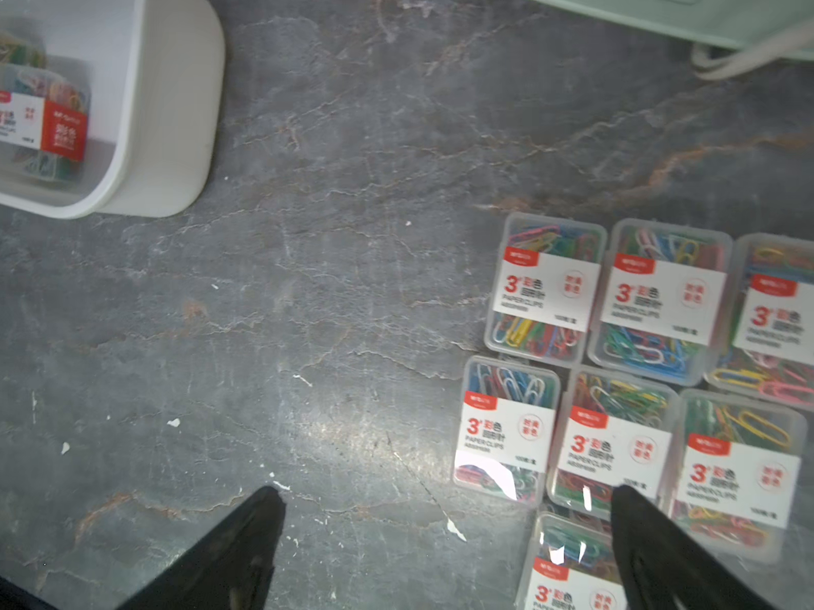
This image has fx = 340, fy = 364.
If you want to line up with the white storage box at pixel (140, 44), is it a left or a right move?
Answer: My answer: left.
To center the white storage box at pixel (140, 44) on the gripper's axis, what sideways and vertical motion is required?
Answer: Go 15.6 centimetres to the left and 11.9 centimetres up.
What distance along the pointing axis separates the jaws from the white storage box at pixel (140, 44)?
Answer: About 14.5 centimetres along the axis.
